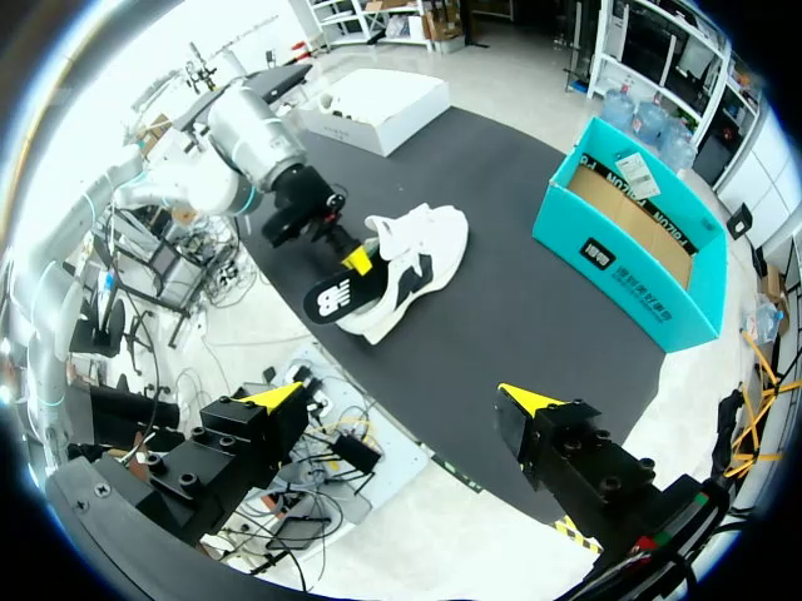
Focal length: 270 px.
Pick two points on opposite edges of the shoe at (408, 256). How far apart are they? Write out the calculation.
Physical span ≈ 22.6 cm
Endpoints: (386, 335), (424, 205)
Span in the image = √((424 - 386)² + (335 - 205)²) = 135 px
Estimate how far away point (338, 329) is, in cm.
48.1
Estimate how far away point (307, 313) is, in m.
0.349
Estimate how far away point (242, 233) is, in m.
0.638
